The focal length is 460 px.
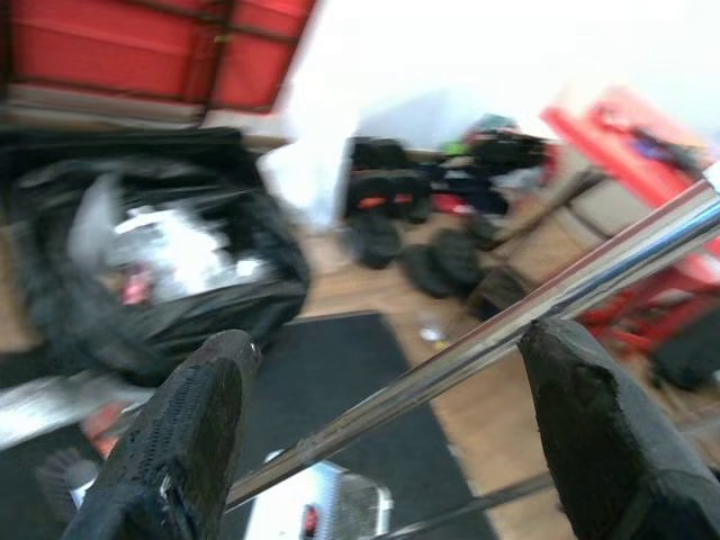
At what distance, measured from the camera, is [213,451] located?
7.4 centimetres

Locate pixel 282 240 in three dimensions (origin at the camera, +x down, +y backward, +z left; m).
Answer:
(-0.056, -0.996, 0.179)

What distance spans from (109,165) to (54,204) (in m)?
0.12

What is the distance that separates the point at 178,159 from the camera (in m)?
0.95

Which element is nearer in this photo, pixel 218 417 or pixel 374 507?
pixel 218 417

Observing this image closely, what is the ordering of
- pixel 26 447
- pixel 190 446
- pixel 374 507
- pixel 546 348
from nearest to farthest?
pixel 190 446, pixel 546 348, pixel 26 447, pixel 374 507

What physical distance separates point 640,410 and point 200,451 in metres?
0.07

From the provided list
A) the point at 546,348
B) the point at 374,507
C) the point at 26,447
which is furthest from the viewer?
the point at 374,507

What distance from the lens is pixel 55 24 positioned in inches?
35.46

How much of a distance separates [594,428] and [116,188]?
37.75 inches

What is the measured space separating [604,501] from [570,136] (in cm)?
92.4

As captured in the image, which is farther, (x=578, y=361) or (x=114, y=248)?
(x=114, y=248)

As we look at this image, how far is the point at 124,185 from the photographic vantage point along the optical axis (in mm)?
877

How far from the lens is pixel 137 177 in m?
0.88

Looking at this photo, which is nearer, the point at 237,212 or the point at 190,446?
the point at 190,446

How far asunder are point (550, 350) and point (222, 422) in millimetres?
62

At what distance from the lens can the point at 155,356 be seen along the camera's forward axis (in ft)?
2.44

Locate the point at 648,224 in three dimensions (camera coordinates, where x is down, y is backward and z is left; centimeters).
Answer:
(-1.3, -13.8, -8.6)

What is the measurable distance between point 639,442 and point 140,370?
2.664 ft

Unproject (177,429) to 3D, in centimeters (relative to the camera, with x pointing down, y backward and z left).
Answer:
(2.4, -6.8, 2.8)

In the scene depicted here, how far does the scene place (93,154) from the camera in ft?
2.77

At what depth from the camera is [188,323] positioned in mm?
830

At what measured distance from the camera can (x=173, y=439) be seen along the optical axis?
0.217 ft
